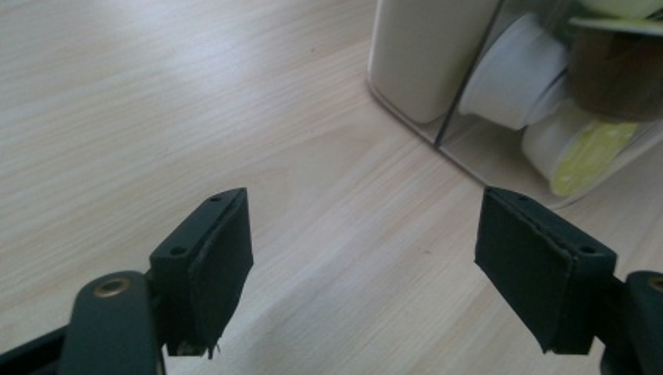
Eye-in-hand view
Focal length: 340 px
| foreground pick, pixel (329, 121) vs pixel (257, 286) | pixel (257, 286) |
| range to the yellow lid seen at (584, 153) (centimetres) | 14.9 |
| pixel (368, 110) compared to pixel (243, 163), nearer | pixel (243, 163) |
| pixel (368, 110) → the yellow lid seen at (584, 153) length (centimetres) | 11.7 |
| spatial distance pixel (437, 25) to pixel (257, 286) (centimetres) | 14.7 |
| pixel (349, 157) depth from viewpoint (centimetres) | 19.4 |
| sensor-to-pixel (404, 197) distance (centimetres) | 18.1 |
